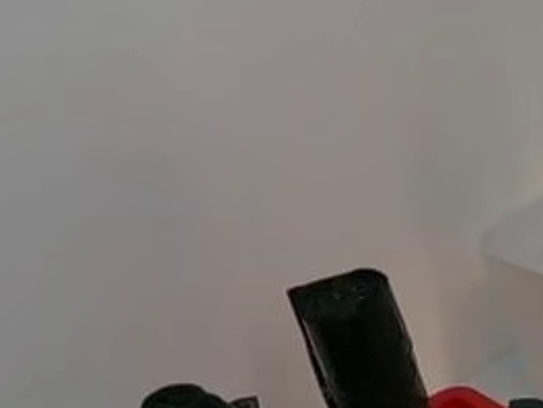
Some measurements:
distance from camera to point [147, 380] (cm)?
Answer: 47.2
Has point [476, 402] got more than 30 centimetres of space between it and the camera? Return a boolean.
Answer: true
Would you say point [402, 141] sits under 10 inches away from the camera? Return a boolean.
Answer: false
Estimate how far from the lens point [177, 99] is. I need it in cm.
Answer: 45.2
